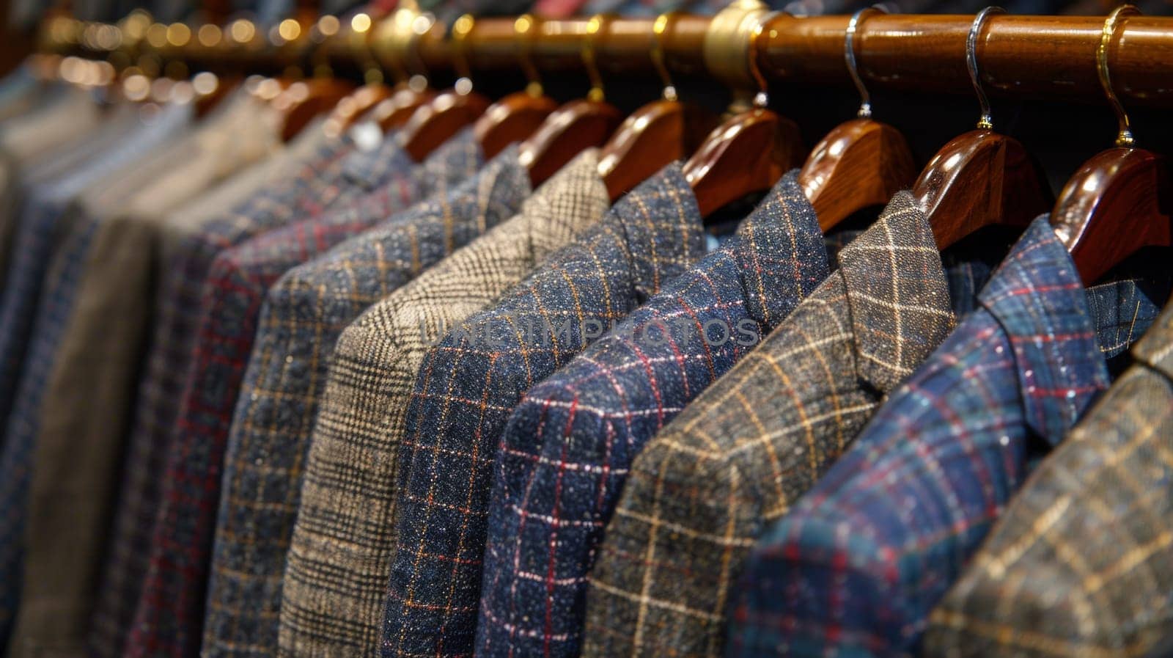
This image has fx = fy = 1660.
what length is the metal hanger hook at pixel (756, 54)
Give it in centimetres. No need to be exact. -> 6cm
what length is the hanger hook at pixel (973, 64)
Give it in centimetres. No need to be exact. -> 7cm
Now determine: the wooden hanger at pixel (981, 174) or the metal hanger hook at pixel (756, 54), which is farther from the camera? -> The metal hanger hook
